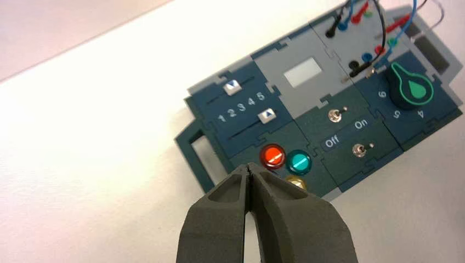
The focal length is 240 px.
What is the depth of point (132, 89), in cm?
40.4
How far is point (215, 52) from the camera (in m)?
0.418
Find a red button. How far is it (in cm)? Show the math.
Pixel: (272, 156)
Opposite edges: (260, 156), (285, 156)
Size in pixels = 285 - 260 = 25 px
Physical size ≈ 3.2 cm
Distance = focal length · physical size / size in pixels = 240 · 3.2 / 25 = 30.7 cm
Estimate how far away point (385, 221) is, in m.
0.362
